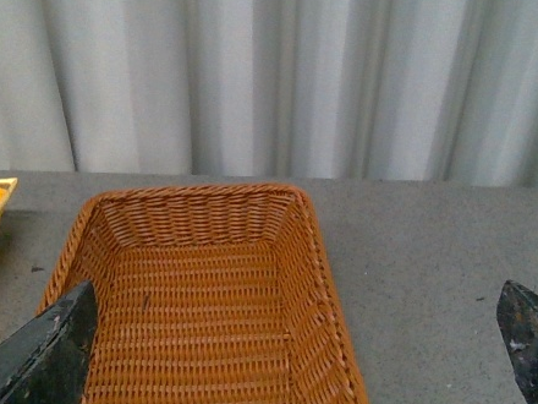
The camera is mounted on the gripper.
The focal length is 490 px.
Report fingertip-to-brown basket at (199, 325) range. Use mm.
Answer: ~368 millimetres
